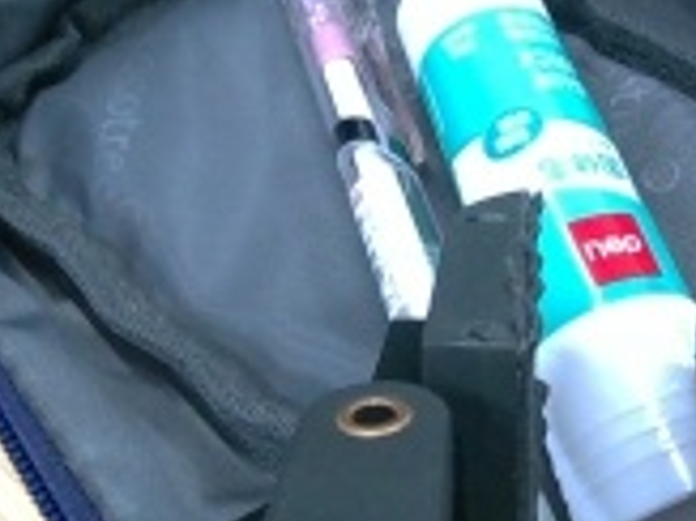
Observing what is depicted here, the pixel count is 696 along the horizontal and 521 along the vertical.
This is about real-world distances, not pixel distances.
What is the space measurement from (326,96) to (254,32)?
0.103ft

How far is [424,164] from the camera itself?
0.511ft

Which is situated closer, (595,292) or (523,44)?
(595,292)

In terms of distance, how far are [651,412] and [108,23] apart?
0.450 ft

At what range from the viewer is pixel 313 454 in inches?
2.73

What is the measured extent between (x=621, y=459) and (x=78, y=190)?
0.111 m

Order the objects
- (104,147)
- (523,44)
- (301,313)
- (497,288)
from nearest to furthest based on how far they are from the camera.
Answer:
(497,288)
(523,44)
(301,313)
(104,147)

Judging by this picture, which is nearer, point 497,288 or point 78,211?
point 497,288

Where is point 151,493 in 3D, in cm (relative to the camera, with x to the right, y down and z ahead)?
(-2.4, 2.9, 12.6)

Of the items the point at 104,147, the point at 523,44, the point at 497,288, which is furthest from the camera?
the point at 104,147

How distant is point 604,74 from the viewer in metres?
0.160

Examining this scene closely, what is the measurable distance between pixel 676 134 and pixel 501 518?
0.304 ft

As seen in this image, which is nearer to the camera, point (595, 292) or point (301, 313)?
point (595, 292)

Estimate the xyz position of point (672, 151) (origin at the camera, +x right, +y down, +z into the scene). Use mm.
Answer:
(54, -18, 147)

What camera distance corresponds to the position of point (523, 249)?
8.7 centimetres

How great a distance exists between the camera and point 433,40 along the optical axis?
142 mm

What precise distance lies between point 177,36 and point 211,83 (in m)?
0.014

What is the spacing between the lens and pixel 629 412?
3.39 inches

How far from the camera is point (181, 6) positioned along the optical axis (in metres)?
0.188

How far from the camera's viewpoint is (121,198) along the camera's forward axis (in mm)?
164

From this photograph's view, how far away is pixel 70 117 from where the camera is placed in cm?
17.5

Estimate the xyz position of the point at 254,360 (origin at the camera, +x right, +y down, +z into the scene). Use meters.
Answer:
(-0.013, 0.015, 0.145)

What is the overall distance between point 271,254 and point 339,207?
14mm
